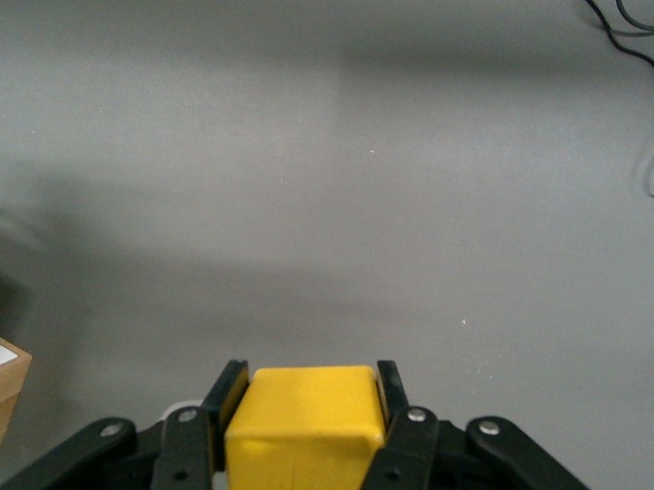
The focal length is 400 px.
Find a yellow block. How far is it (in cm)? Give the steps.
Location: (305, 431)
Endpoints: (228, 428), (383, 428)
Apparent size = 383 - 228 = 155 px
Actual size ≈ 4.7 cm
Depth = focal length · actual size / apparent size = 400 · 4.7 / 155 = 12.1 cm
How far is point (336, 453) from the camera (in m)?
0.117
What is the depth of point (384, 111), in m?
0.504
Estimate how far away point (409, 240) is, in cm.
52.5
